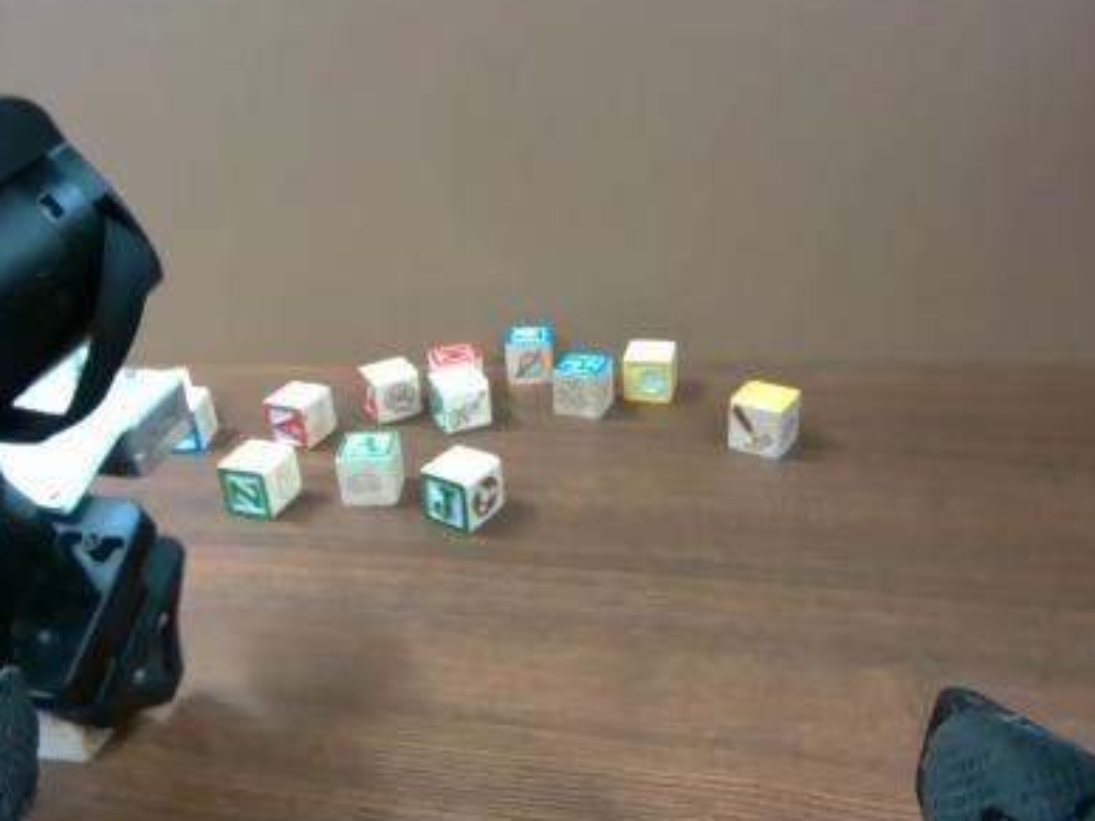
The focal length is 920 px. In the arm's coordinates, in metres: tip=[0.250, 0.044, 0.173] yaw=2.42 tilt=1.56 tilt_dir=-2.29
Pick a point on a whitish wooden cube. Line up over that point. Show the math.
Whitish wooden cube: at (461, 478)
Where the gripper would land: below the picture
Offset right in the picture ≈ -0.024 m
Offset up in the picture ≈ 0.324 m
Picture right, in the arm's axes = (cos(yaw), sin(yaw)) = (cos(2.42), sin(2.42)) = (-0.751, 0.661)
Picture up, in the arm's axes = (-sin(yaw), cos(yaw)) = (-0.661, -0.751)
Move = offset right × picture right + offset up × picture up = -0.024 × (-0.751, 0.661) + 0.324 × (-0.661, -0.751) = (-0.196, -0.259) m
Goal = tip + move = (0.250, 0.044) + (-0.196, -0.259) = (0.054, -0.215) m
Length of the move = √((-0.196)² + (-0.259)²) = 0.325 m
Lined up already (within 0.02 m)? 0.325 ≥ 0.02, so no
